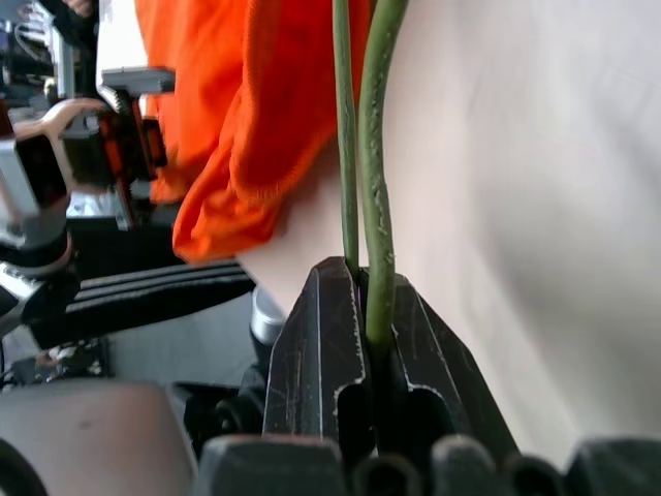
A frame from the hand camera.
Need to know the nearer one: pixel [475, 233] or pixel [385, 63].
a. pixel [385, 63] b. pixel [475, 233]
a
Straight-line distance, pixel [239, 185] to pixel [385, 63]?
a. 9.8 inches b. 5.3 inches c. 2.9 inches
b
In this picture, how far from the camera is pixel [157, 384]?
a. 13.8 inches b. 2.0 inches c. 3.8 inches d. 7.3 inches
a
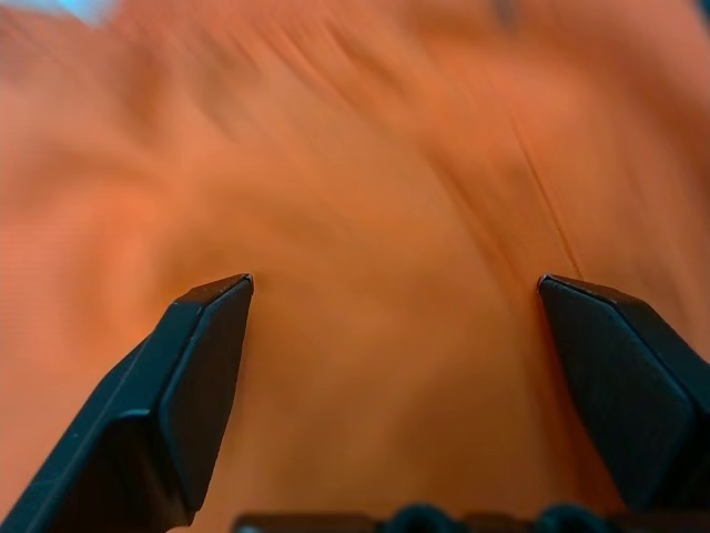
Need to know the nearer one: pixel [111, 386] or pixel [321, 267].
a. pixel [111, 386] b. pixel [321, 267]
a
Straight-line distance, pixel [111, 386] to pixel [321, 267]?
a. 2.2 inches b. 1.3 inches c. 0.7 inches
a
In this picture, how far from the camera is pixel [479, 235]?
a. 2.1 inches b. 4.1 inches c. 7.8 inches
b
